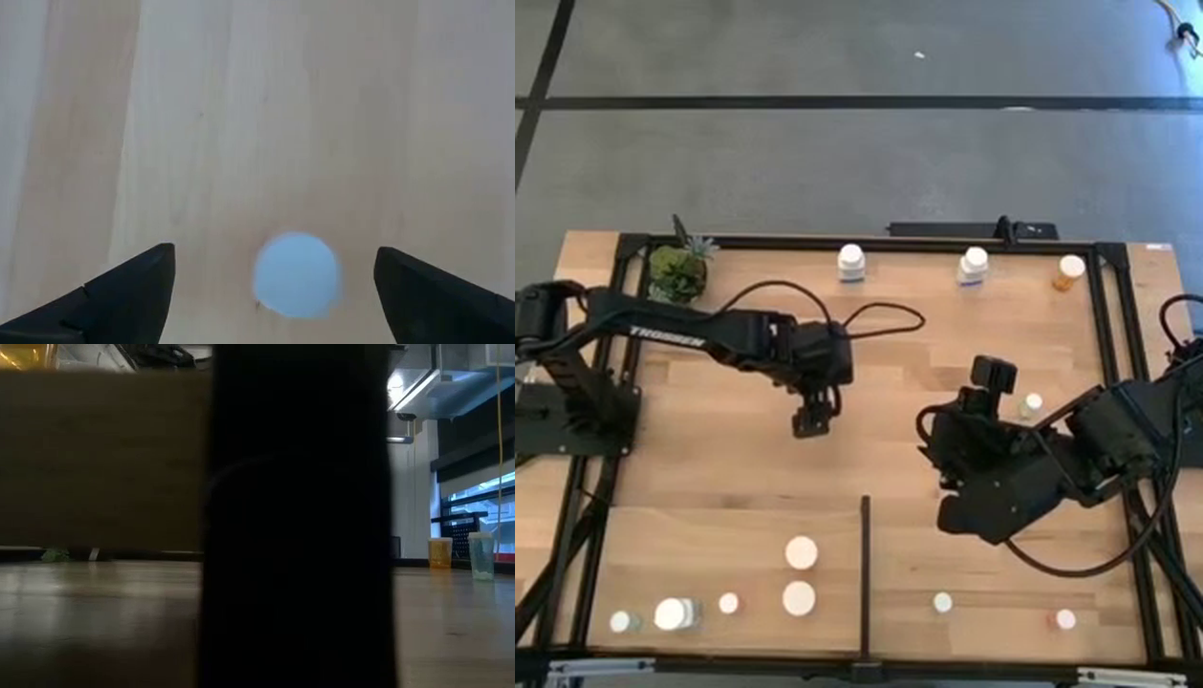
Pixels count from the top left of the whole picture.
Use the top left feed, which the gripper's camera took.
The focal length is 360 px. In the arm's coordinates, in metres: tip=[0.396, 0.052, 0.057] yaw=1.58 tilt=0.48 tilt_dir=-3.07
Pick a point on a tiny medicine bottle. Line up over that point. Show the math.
Tiny medicine bottle: pixel (296, 275)
Going straight down, the gripper lands at: (276, 263)
Error right in the image: about 0.006 m
Error up in the image: about -0.004 m
Image right, in the arm's axes = (cos(yaw), sin(yaw)) = (cos(1.58), sin(1.58)) = (-0.009, 1.000)
Image up, in the arm's axes = (-sin(yaw), cos(yaw)) = (-1.000, -0.009)
Move = error right * image right + error up * image up = 0.006 * (-0.009, 1.000) + (-0.004) * (-1.000, -0.009) = (0.004, 0.006) m
New position = tip + move = (0.396, 0.052) + (0.004, 0.006) = (0.400, 0.058) m
Distance to move = sqrt(0.004^2 + 0.006^2) = 0.007 m
Lined up before moving (within 0.02 m)? 0.007 < 0.02, so yes
